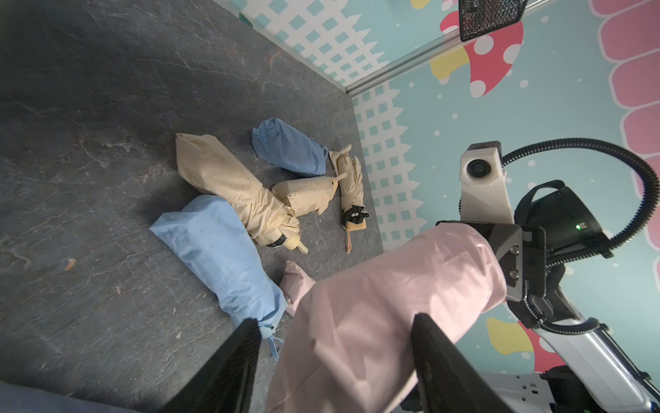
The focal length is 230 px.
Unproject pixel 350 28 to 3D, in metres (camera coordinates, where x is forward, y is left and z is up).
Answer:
(0.561, -0.043, 0.392)

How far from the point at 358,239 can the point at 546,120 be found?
568mm

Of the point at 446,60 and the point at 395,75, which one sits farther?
the point at 395,75

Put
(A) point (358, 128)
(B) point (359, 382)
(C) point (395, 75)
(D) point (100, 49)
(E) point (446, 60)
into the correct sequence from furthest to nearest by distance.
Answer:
(A) point (358, 128) → (C) point (395, 75) → (E) point (446, 60) → (D) point (100, 49) → (B) point (359, 382)

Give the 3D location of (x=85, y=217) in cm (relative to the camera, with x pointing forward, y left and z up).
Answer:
(19.5, 21.0, -1.3)

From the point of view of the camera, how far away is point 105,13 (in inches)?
9.21

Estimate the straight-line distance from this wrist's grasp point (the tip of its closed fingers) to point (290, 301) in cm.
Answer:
24.9

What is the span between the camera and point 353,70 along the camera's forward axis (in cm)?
74.0

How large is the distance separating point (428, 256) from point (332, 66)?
2.297ft

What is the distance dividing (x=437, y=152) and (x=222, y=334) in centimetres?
71.2

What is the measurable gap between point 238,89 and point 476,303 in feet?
1.309

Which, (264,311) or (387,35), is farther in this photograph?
(387,35)

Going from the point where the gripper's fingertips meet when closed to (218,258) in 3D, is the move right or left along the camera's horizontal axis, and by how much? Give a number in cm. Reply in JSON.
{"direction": "left", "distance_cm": 12.0}

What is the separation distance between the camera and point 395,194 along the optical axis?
803mm

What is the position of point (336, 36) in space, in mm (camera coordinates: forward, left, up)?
(577, -9, 384)

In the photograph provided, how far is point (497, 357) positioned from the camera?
0.698 m

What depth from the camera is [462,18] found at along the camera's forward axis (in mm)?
355

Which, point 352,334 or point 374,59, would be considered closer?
point 352,334

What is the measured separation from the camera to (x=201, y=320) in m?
0.258

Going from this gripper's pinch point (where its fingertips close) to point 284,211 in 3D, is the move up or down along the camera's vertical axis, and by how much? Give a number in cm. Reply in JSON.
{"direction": "up", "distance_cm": 3.6}

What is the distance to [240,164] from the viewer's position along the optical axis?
0.923 ft

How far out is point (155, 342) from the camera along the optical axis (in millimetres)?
219

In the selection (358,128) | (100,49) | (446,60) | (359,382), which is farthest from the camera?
(358,128)

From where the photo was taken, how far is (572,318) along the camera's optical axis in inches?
11.74

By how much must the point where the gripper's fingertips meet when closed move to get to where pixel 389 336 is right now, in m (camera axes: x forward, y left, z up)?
(-0.002, -0.023, -0.001)

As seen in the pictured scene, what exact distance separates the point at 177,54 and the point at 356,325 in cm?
36.2

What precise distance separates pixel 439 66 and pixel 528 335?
0.783m
